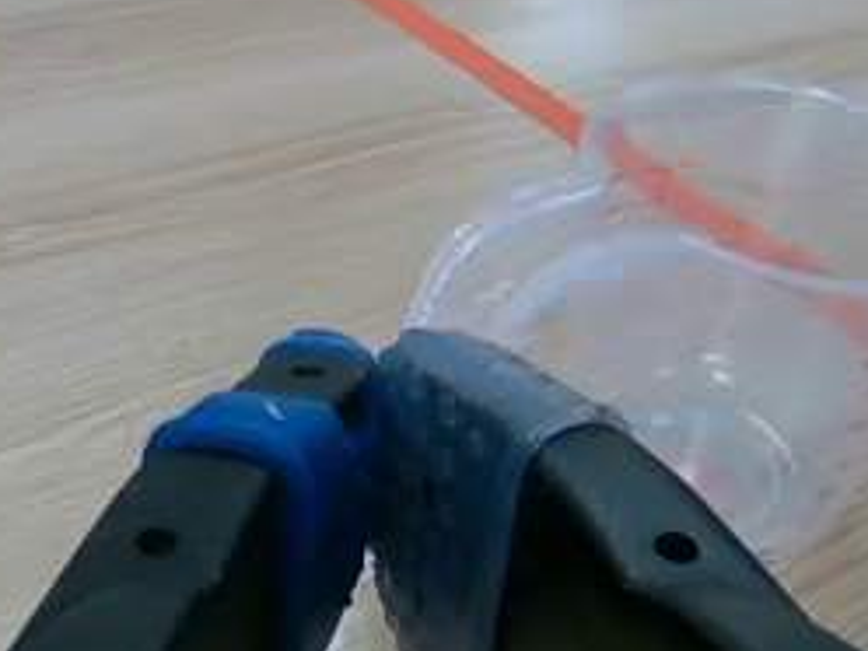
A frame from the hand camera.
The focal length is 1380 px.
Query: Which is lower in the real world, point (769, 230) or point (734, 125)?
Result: Point (769, 230) is lower.
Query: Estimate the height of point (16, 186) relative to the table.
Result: Its height is 0.0 centimetres.
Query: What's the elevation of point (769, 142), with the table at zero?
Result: Its height is 7.6 centimetres.
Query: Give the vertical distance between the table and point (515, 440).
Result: It's 16.0 centimetres up.
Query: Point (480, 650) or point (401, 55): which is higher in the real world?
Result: It's point (480, 650).
